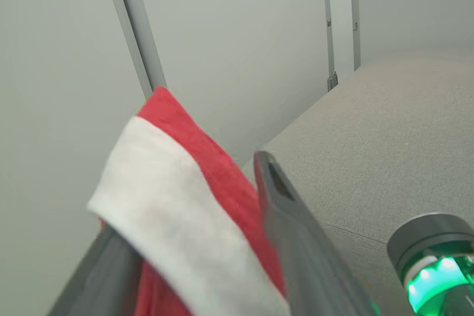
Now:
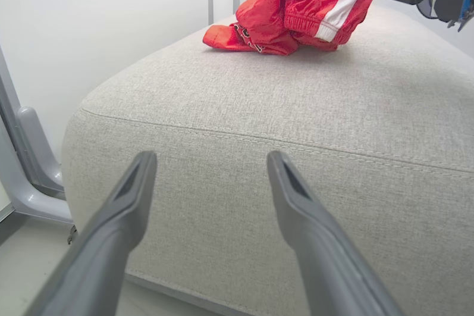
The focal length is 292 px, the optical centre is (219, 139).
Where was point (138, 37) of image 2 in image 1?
[266, 102]
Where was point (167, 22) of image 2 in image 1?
[290, 83]
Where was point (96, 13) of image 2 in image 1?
[236, 95]
